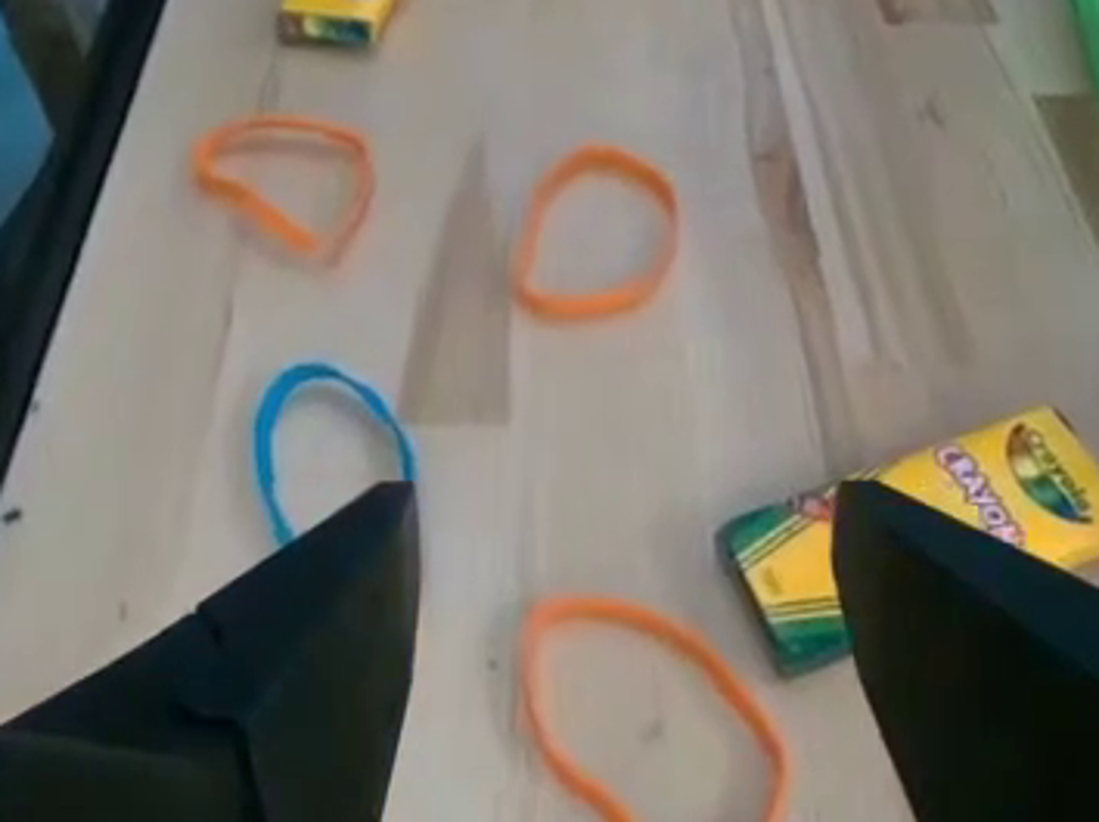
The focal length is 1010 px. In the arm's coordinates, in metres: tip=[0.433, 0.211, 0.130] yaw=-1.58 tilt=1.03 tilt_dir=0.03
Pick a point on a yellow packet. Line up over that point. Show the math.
Yellow packet: at (1047, 491)
Going straight down, the gripper lands at: (640, 814)
Offset right in the picture ≈ 0.104 m
Offset up in the picture ≈ 0.071 m
Picture right, in the arm's axes = (cos(yaw), sin(yaw)) = (cos(-1.58), sin(-1.58)) = (-0.009, -1.000)
Picture up, in the arm's axes = (-sin(yaw), cos(yaw)) = (1.000, -0.009)
Move = offset right · picture right + offset up · picture up = 0.104 · (-0.009, -1.000) + 0.071 · (1.000, -0.009) = (0.070, -0.105) m
Goal = tip + move = (0.433, 0.211) + (0.070, -0.105) = (0.503, 0.106) m
Distance to move = √(0.070² + (-0.105)²) = 0.126 m
Lined up before the move (within 0.02 m)? 0.126 ≥ 0.02, so no
